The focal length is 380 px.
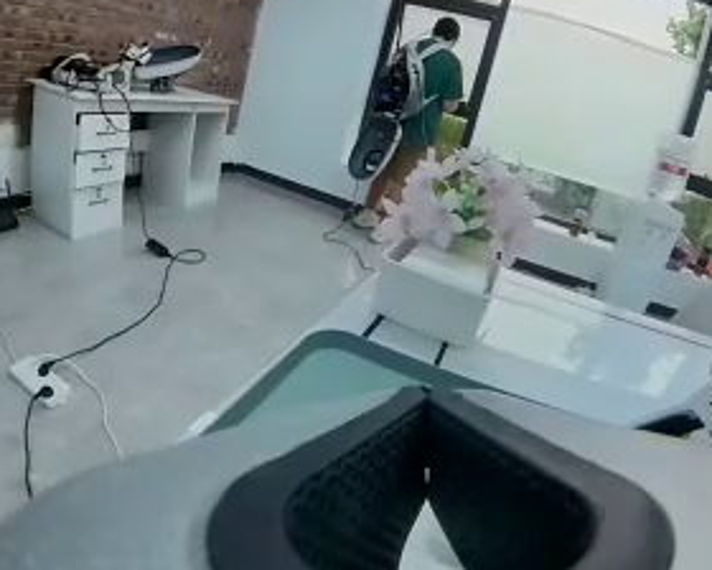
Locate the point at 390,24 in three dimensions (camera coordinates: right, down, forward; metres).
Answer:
(0.227, -2.126, 2.680)

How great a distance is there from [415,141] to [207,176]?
148.9cm

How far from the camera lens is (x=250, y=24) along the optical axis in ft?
9.203

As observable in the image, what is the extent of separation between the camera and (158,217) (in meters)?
2.291

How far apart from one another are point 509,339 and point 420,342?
117 millimetres

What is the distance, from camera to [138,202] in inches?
93.91

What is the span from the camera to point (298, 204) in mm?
3073

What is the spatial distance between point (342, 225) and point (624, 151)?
2.298m

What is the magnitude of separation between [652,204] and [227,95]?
3374 mm

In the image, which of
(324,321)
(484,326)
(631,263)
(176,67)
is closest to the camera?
(324,321)

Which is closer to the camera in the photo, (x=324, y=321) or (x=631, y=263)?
(x=324, y=321)

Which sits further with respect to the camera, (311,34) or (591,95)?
(311,34)

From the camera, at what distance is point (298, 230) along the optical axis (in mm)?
2633

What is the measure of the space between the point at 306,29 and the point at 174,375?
280.2 centimetres

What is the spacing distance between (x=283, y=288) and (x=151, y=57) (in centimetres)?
147.4

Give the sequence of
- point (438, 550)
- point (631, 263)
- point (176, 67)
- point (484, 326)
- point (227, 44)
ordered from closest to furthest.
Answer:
1. point (438, 550)
2. point (484, 326)
3. point (176, 67)
4. point (631, 263)
5. point (227, 44)

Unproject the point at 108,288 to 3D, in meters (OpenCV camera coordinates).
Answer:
(-1.075, 0.052, 1.592)

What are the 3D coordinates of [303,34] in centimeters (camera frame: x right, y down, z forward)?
(-49.9, -204.3, 277.2)

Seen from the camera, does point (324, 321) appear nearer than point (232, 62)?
Yes

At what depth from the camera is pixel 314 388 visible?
0.323 meters

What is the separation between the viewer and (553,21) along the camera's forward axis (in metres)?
2.223

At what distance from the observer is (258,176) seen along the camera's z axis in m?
3.421

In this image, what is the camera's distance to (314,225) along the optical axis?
2763mm
